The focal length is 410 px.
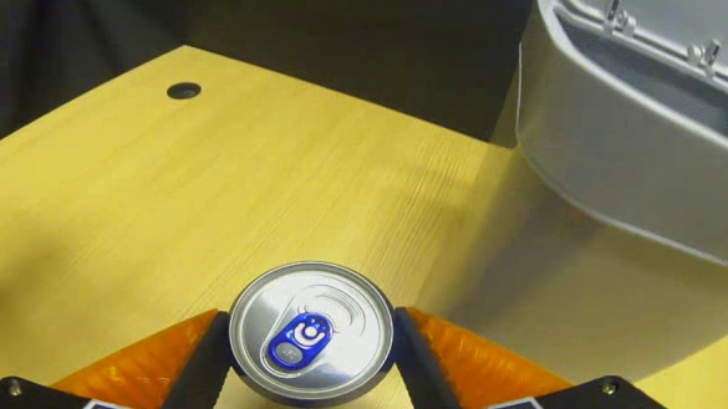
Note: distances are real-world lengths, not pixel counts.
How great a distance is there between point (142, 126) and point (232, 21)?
0.257 m

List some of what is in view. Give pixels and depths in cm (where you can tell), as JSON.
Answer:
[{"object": "garbage bin", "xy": [662, 175]}, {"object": "upright pop can", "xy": [312, 333], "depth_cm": 13.6}, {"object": "wooden counter", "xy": [108, 211], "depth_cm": 34.6}]

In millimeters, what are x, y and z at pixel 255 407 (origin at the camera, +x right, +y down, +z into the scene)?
(-71, 172, 250)

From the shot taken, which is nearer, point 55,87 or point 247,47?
point 247,47

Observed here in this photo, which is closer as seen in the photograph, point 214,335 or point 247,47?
point 214,335

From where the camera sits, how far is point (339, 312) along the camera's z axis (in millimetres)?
142

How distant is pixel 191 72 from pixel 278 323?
0.577 metres

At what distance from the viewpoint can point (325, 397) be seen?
126 millimetres

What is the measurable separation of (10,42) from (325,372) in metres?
0.998

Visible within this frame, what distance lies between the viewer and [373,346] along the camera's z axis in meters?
0.138

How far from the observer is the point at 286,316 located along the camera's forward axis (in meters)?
0.139

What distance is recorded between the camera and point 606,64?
8.99 inches

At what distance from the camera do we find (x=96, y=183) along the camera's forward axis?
14.50 inches

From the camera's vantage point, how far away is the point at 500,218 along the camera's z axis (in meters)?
0.160

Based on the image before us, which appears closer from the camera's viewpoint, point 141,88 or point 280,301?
point 280,301

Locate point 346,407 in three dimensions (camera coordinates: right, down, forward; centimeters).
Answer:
(-0.7, 17.3, 26.3)

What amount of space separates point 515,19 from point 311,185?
0.324 metres

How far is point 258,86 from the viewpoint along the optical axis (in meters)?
0.562
